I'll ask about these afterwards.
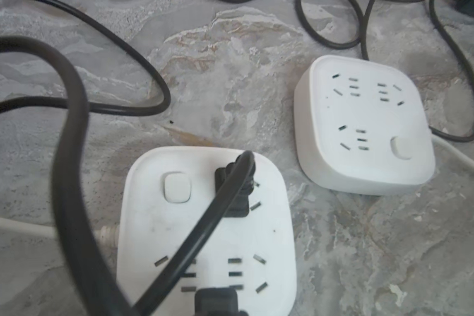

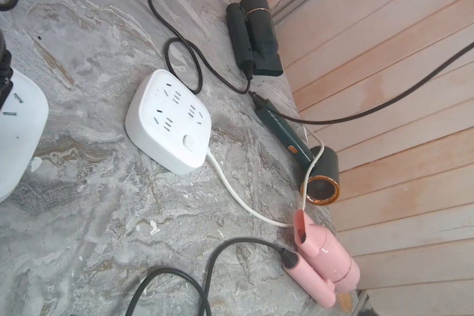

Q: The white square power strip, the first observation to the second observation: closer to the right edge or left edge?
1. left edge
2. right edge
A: 1
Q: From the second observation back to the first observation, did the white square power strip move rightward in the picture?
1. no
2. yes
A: 2
